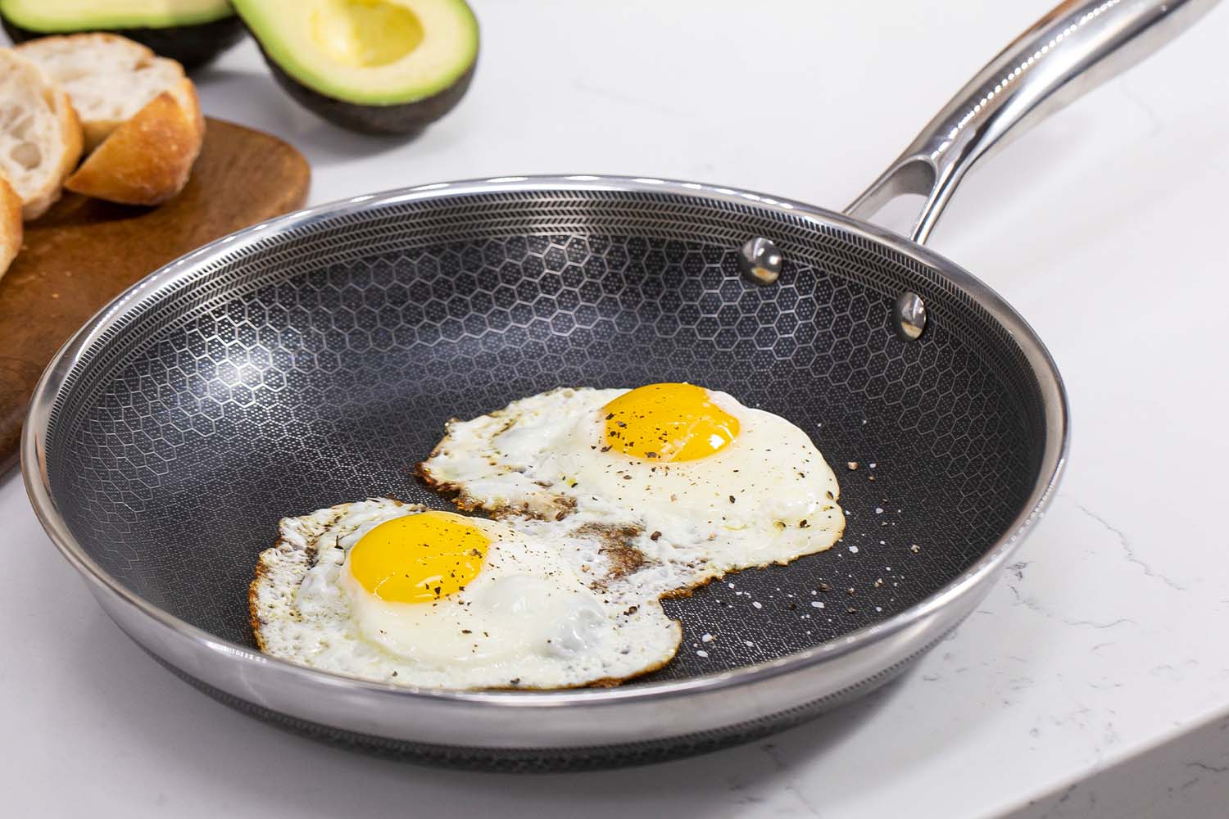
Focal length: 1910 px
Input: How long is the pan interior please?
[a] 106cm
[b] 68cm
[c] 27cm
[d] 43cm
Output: [c] 27cm
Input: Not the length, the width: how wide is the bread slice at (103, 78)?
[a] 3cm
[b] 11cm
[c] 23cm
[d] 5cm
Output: [d] 5cm
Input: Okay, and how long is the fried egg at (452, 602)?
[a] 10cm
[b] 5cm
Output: [a] 10cm
